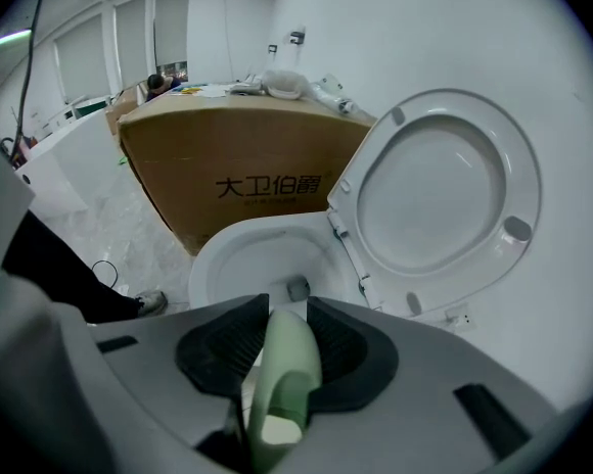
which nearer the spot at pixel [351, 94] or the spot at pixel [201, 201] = The spot at pixel [201, 201].
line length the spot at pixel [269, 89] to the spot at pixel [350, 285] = 686 mm.
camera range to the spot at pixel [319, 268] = 486 mm.
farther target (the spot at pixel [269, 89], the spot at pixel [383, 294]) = The spot at pixel [269, 89].
